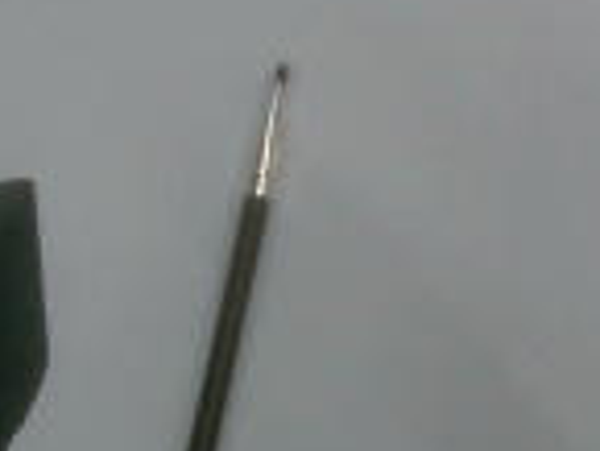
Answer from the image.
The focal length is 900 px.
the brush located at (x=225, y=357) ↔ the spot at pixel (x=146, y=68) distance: 7.4 cm
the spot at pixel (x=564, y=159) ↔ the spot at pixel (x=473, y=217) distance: 2.8 cm
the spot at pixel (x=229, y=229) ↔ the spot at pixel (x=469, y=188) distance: 5.8 cm
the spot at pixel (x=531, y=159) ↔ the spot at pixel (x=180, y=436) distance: 10.5 cm
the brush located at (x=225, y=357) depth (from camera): 19.6 cm
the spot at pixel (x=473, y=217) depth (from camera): 21.3 cm
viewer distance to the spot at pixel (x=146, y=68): 21.8 cm
